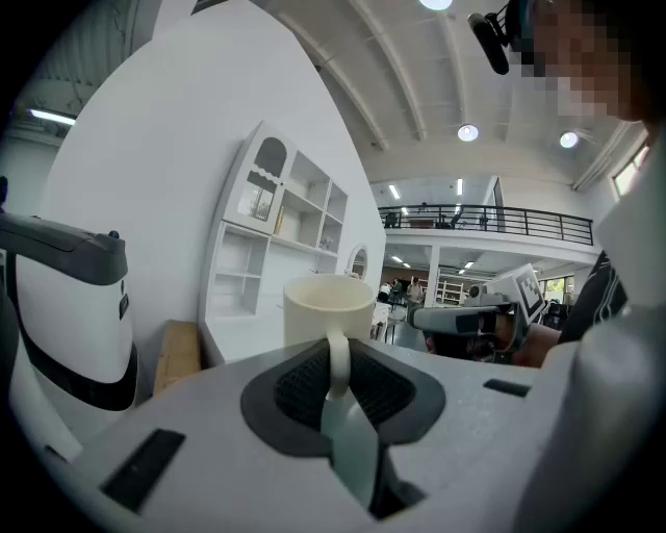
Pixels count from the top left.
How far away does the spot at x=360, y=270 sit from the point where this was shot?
97.7 in

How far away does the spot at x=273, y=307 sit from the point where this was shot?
45.7 in

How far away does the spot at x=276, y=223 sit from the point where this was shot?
38.6 in

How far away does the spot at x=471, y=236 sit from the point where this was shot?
137.0 in

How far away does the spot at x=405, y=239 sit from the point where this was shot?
183.7 in

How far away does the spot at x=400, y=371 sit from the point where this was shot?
2.7 in

